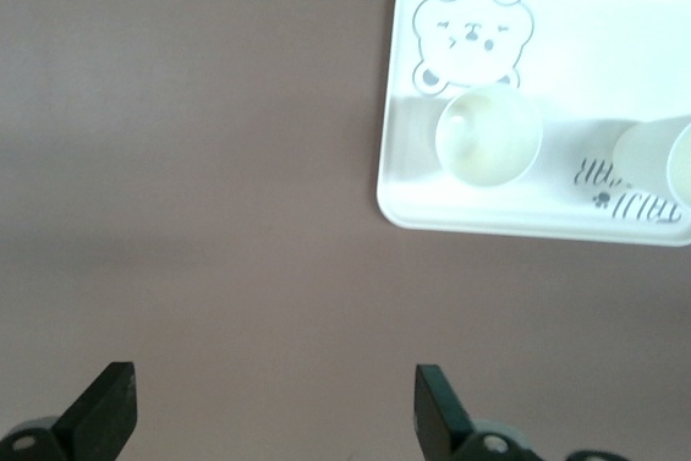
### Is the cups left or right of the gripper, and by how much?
16.8 cm to the right

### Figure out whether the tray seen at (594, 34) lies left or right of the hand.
Right

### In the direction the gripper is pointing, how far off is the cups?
About 25.3 cm

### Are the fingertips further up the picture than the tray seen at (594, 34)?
No

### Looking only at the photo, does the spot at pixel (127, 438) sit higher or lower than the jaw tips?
Lower

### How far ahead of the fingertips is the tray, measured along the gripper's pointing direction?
About 25.5 cm

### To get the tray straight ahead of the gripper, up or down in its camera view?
Up

